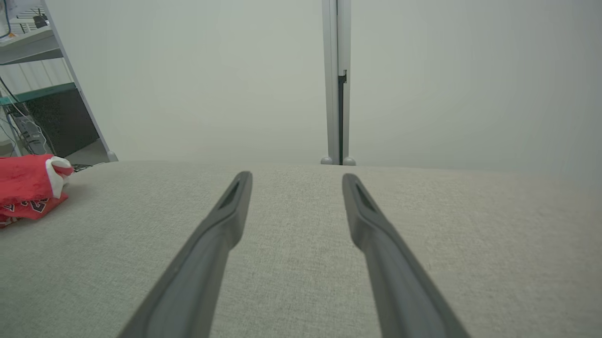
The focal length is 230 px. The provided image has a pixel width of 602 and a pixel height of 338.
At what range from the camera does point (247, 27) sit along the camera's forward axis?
1.997ft

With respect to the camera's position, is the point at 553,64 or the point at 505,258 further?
the point at 553,64

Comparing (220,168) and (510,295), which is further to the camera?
(220,168)

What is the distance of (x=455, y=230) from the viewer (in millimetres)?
254

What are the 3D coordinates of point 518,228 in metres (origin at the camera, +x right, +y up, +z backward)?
(0.246, -0.070, -0.249)

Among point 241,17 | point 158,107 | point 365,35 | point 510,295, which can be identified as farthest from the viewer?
point 158,107

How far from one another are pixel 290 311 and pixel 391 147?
1.876 feet

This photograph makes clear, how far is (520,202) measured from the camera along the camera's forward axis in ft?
0.946

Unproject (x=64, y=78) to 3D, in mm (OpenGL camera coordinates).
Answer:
(-2494, 935, -2306)

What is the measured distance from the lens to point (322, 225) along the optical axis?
0.905ft

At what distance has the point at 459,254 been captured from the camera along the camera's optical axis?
0.224 m

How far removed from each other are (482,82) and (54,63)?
11.404 ft

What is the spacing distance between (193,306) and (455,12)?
26.39 inches

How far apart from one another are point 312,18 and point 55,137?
2049 mm

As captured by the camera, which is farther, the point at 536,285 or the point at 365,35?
the point at 365,35

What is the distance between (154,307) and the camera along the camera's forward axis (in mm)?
53

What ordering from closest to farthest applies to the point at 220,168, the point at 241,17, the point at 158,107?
1. the point at 220,168
2. the point at 241,17
3. the point at 158,107

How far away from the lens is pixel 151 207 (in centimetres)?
34.1

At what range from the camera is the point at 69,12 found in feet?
2.354

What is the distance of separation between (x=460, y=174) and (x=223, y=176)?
0.405 meters

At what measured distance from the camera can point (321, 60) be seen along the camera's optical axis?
23.65 inches

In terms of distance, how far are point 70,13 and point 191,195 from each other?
895mm

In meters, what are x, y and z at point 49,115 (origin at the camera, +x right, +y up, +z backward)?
(-1.755, 0.358, -1.521)
